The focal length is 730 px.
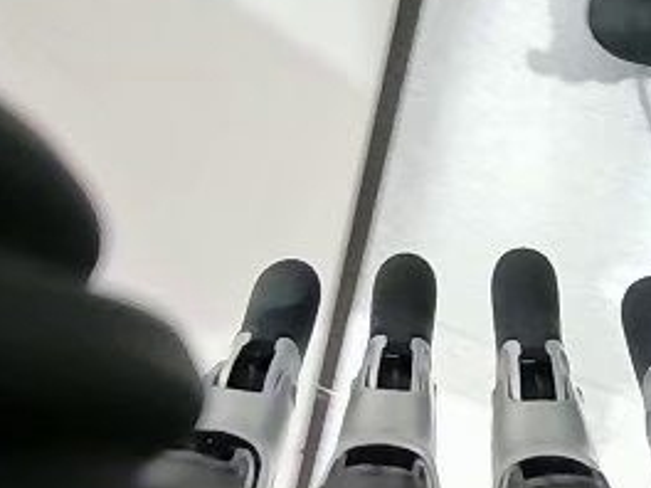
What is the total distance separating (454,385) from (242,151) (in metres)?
0.292

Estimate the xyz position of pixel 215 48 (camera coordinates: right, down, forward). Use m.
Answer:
(-0.049, -0.089, 0.347)

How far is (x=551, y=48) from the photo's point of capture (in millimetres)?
516

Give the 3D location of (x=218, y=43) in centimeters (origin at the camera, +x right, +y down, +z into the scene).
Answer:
(-4.8, -9.2, 34.7)

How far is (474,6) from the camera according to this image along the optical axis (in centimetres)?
53.5

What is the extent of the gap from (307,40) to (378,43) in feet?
0.242

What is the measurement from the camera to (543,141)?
0.525 meters

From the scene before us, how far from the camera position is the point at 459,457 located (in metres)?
0.583

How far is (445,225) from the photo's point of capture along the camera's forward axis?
0.565m

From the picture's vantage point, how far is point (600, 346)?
0.524 metres

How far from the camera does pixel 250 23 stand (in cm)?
36.1

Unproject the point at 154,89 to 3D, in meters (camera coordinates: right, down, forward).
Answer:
(-0.072, -0.065, 0.323)

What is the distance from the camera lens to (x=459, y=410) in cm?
57.8

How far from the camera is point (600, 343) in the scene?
0.523 m
